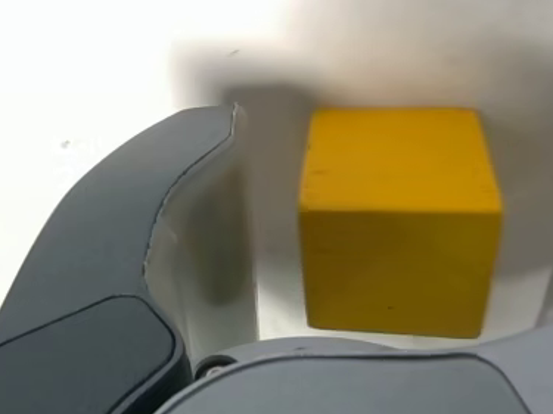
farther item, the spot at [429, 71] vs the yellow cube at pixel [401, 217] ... The spot at [429, 71]
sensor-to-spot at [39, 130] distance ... 0.17 m
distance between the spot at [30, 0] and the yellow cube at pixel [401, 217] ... 0.11 m
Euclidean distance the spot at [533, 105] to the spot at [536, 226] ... 0.04 m
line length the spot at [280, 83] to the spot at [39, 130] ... 0.08 m
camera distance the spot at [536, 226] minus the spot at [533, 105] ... 0.02 m
